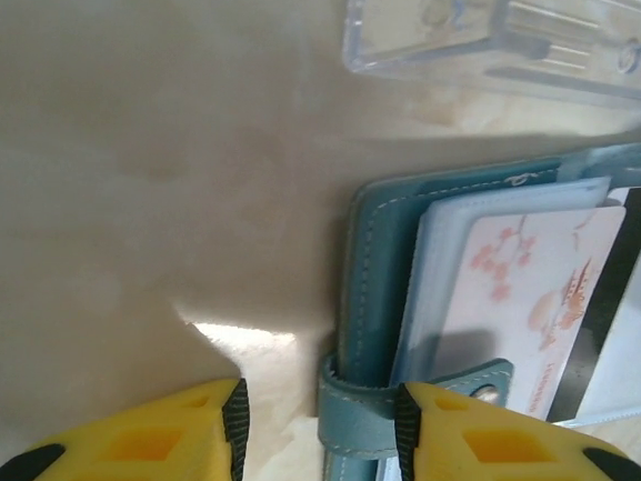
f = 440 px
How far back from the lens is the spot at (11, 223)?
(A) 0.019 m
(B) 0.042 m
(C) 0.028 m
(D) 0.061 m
(D)
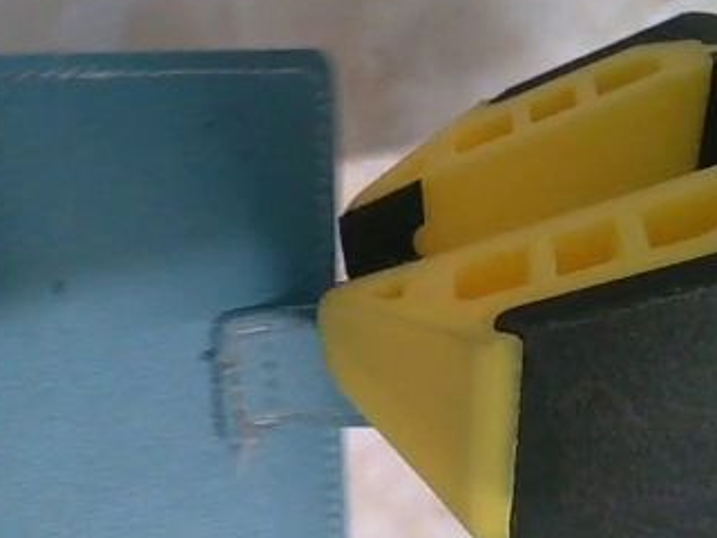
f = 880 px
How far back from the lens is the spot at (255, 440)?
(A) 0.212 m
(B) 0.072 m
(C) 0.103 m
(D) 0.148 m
(D)
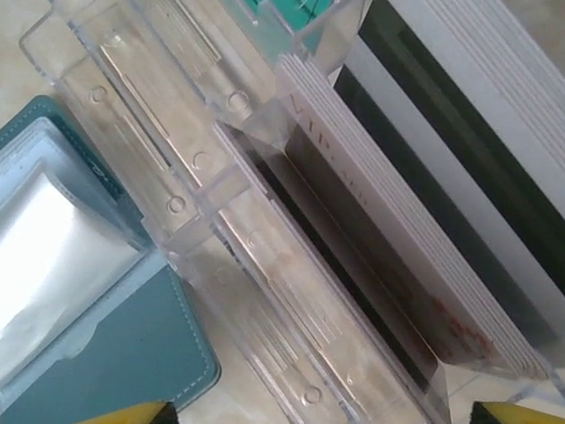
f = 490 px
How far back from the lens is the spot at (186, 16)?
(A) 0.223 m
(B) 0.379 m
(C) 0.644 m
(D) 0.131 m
(A)
